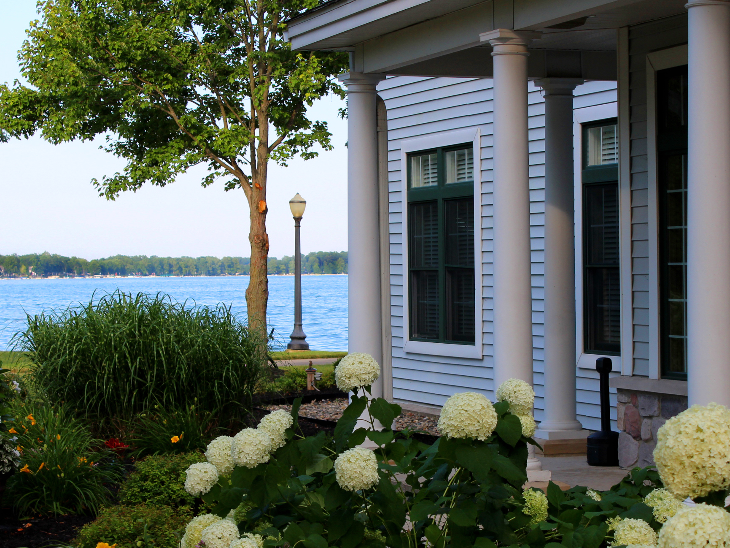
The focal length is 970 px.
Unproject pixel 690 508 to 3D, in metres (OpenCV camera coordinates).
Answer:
(0.71, 0.51, 2.11)

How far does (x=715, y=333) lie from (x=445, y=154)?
6537mm

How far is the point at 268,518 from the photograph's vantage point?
4.03m

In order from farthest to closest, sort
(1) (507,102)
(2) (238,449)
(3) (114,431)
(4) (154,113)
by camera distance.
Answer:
(4) (154,113) > (3) (114,431) > (1) (507,102) > (2) (238,449)

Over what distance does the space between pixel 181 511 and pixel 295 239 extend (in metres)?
18.0

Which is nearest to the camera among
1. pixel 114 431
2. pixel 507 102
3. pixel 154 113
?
pixel 507 102

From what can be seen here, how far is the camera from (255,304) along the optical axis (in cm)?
2109

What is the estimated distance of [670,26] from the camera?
760cm

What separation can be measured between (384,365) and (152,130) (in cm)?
1368

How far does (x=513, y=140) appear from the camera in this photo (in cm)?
717

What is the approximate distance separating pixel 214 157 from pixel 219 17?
291 centimetres

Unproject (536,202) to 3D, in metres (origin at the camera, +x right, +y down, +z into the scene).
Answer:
(1.83, -0.77, 10.44)

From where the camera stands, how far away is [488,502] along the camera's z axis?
361 cm

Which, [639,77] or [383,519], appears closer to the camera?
[383,519]

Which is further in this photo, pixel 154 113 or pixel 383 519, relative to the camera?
pixel 154 113

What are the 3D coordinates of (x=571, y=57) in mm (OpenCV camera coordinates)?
(1887, -1980, 8985)

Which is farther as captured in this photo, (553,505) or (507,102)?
(507,102)

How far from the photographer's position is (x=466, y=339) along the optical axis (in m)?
11.6

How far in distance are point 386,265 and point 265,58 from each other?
1239cm

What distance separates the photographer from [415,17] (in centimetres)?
780

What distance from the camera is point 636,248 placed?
7978 millimetres

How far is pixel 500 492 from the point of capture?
11.5ft

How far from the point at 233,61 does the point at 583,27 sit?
14.6 meters
